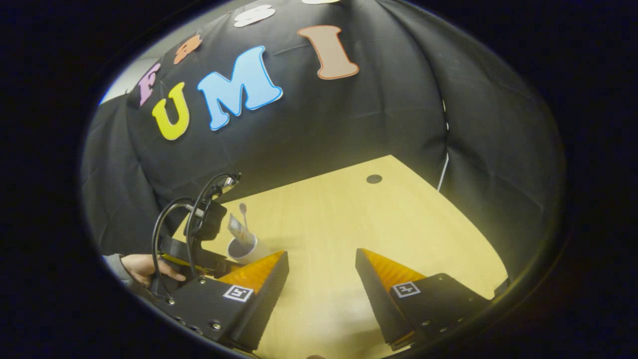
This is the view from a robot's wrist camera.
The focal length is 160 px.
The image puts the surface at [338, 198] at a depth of 48.1 cm.
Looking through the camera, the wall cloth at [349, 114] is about 51.2 cm away.
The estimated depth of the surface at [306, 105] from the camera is 49.0 cm.
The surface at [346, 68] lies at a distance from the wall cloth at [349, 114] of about 20.4 cm.
